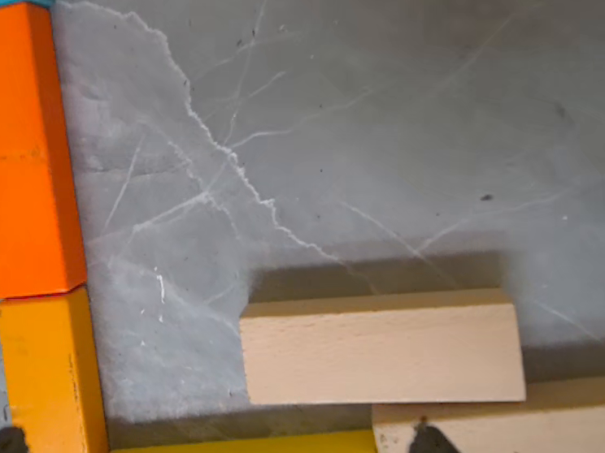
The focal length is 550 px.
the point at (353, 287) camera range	18.0 centimeters
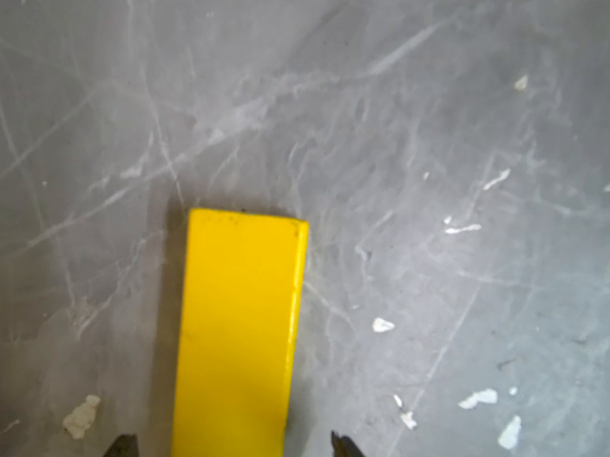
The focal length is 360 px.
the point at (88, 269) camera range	9.6 centimeters
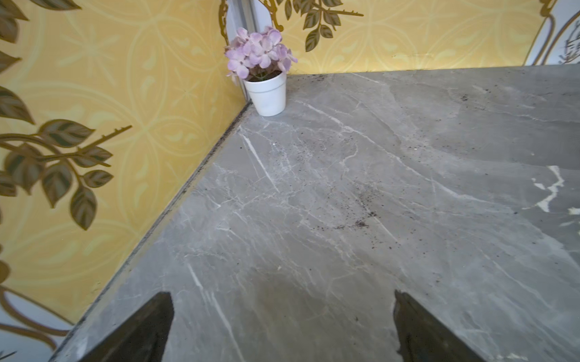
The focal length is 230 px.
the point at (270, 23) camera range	45.0 centimeters
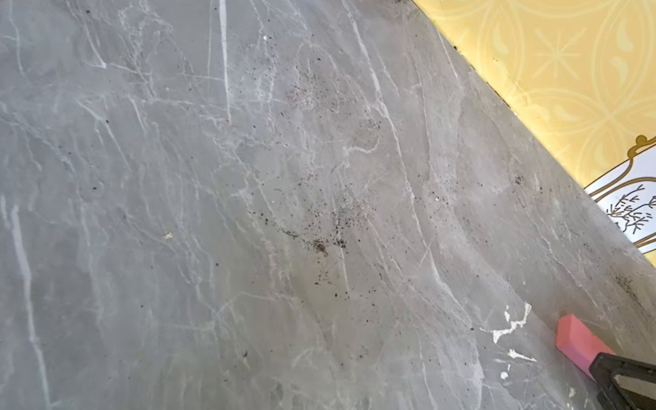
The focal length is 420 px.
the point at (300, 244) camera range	25.8 centimeters
